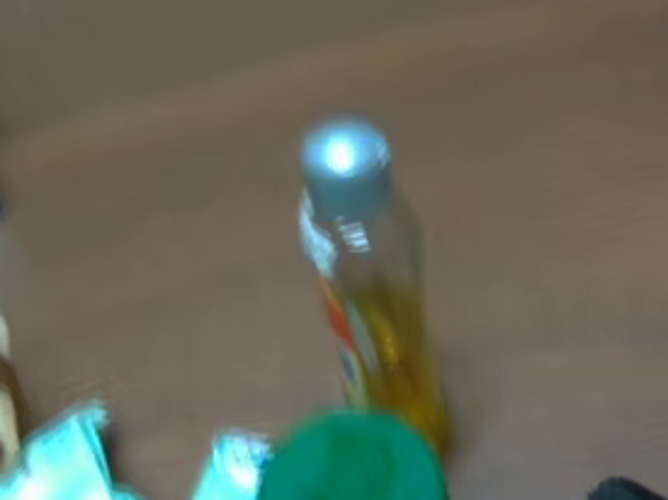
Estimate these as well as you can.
Question: How far off is the surface at (6, 333) from whoever took this picture in cm?
Answer: 48.5

Question: Tell me the distance from the viewpoint to the surface at (380, 219). (in cm)
Answer: 29.9

Question: Is the camera more than 80 centimetres away from the surface at (572, 180)? (Y/N)
Answer: N.

Question: How far from the camera would you say the surface at (120, 445) is in cm?
Answer: 40.8

